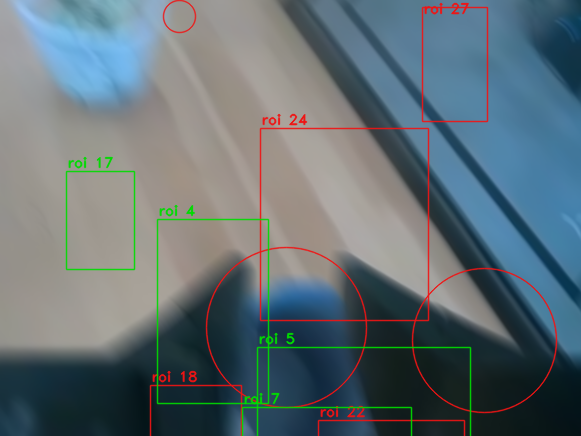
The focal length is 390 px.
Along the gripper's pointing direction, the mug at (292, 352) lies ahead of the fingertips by 12.6 cm.
